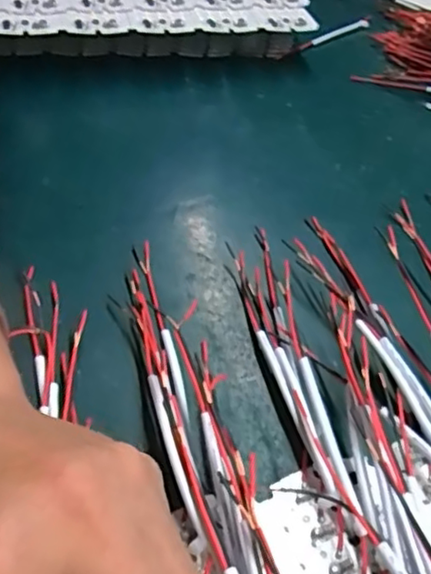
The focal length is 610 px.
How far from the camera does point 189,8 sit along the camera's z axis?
47.5 cm

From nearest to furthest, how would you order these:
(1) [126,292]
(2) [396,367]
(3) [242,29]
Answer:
(2) [396,367] → (1) [126,292] → (3) [242,29]

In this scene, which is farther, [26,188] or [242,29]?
[242,29]

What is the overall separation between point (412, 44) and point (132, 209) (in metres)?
0.32

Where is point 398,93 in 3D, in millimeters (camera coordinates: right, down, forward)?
(145, -154, 469)

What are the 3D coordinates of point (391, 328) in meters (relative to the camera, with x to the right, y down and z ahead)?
(0.082, 0.019, 0.281)

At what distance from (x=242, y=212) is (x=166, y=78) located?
0.546ft

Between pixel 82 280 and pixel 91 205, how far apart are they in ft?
0.20

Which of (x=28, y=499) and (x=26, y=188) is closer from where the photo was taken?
(x=28, y=499)

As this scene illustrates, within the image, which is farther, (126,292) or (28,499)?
(126,292)

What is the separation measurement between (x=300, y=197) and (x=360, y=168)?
5.2 cm

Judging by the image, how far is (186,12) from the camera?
47.0cm

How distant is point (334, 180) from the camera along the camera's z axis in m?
0.39

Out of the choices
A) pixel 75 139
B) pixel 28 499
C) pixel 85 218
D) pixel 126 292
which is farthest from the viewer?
pixel 75 139

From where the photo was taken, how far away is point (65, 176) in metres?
0.38

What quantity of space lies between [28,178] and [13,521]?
27.1 centimetres

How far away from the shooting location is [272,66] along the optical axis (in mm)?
497

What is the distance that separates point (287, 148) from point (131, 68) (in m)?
0.15

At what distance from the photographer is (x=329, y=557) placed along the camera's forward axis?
0.719 feet

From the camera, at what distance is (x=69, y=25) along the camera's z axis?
0.44 metres

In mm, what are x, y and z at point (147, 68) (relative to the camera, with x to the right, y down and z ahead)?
(-53, -172, 475)

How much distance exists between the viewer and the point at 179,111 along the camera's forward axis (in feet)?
1.44

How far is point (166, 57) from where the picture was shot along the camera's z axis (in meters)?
0.49
